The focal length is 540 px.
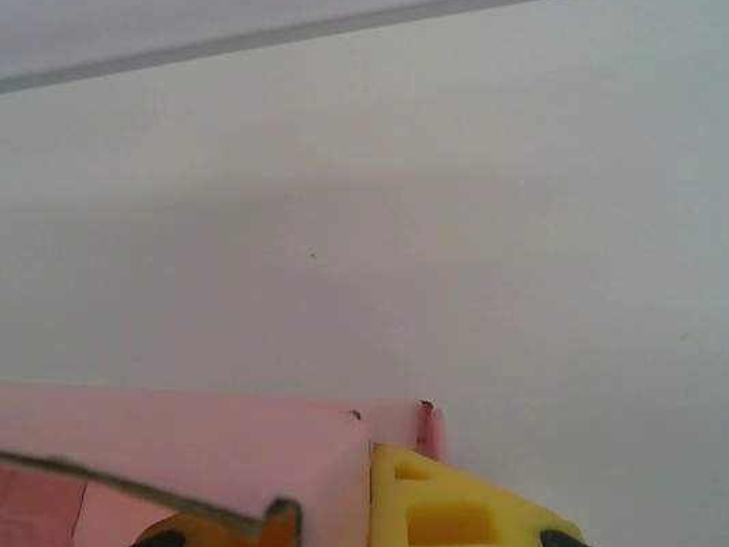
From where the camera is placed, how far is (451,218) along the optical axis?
25.6cm

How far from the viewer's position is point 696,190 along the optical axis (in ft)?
0.788

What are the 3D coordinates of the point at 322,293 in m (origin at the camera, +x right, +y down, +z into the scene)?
(-0.019, 0.009, 0.246)

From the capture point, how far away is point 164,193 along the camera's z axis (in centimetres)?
29.9

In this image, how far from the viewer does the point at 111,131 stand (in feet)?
1.101

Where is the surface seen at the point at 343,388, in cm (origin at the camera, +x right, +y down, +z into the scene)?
(-0.9, 4.7, 22.1)

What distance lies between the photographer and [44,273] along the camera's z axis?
28.2 centimetres

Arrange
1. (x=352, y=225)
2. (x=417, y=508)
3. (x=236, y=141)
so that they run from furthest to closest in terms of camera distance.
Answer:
(x=236, y=141) > (x=352, y=225) > (x=417, y=508)

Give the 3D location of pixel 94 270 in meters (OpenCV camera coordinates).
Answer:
(-0.143, -0.001, 0.278)

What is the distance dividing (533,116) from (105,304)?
24.0 cm

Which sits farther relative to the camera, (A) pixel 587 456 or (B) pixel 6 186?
(B) pixel 6 186

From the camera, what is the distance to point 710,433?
188mm

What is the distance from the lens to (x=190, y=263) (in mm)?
269

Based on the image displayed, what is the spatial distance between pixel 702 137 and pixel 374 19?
0.712ft

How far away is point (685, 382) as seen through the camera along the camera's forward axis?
7.83 inches

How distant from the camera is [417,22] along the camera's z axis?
0.339 metres

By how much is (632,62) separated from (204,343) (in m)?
0.267

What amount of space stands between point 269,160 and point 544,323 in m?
0.171

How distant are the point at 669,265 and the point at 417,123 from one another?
14.4 centimetres

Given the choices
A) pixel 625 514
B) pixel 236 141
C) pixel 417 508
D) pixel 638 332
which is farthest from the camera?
pixel 236 141

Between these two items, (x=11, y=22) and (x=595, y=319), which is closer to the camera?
(x=595, y=319)

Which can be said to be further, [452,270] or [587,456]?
[452,270]

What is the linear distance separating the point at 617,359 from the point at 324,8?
304 mm
